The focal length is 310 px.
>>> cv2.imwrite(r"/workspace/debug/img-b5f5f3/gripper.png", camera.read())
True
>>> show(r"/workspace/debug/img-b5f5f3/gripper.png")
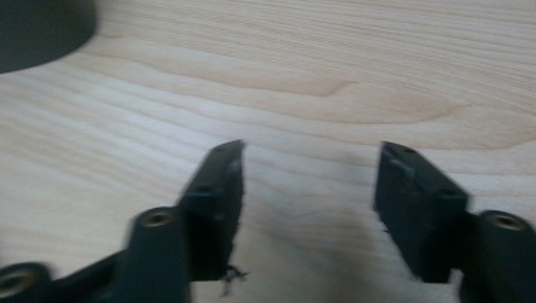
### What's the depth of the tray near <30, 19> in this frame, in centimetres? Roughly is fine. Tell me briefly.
Estimated at 16 centimeters.

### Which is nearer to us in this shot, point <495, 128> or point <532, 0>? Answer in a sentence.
Point <495, 128> is nearer.

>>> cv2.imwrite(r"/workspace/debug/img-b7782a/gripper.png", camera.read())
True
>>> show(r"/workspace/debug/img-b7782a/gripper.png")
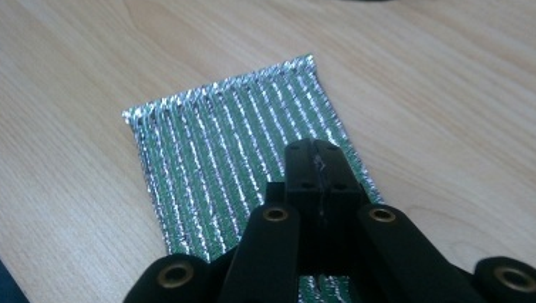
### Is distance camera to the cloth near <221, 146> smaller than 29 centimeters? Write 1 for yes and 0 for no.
1

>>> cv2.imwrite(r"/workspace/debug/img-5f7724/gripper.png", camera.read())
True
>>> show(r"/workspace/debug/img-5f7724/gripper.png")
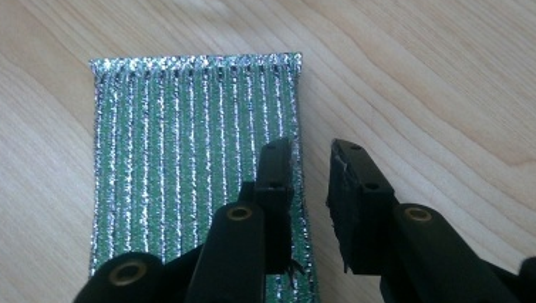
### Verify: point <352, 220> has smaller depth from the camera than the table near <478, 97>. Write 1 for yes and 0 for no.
1

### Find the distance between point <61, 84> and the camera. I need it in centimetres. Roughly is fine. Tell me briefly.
15 centimeters, roughly.

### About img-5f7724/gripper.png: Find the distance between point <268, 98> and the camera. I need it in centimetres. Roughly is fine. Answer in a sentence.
It's roughly 15 centimeters from the lens.

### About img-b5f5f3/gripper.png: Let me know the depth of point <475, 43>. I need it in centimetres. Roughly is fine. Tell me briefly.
About 16 centimeters from the camera.

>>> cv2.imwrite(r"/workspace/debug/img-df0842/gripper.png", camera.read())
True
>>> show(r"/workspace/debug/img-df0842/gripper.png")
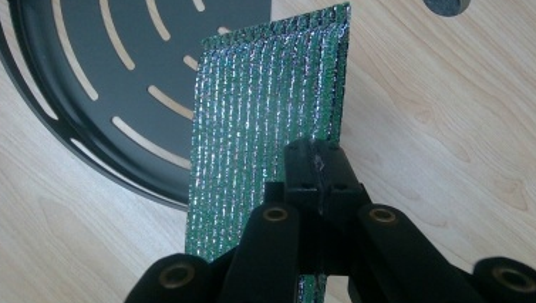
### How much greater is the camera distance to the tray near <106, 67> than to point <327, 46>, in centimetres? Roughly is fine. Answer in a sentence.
The tray near <106, 67> is 15 centimeters farther back.

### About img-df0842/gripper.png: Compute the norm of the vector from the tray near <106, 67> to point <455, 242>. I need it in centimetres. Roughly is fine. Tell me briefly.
Estimated: 34 centimeters.

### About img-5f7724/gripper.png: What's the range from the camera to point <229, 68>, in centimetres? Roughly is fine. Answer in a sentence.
The camera is 15 centimeters from point <229, 68>.

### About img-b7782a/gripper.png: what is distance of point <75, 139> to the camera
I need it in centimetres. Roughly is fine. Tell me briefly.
Approximately 15 centimeters.

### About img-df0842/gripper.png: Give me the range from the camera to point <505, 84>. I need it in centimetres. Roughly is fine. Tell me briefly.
28 centimeters, roughly.

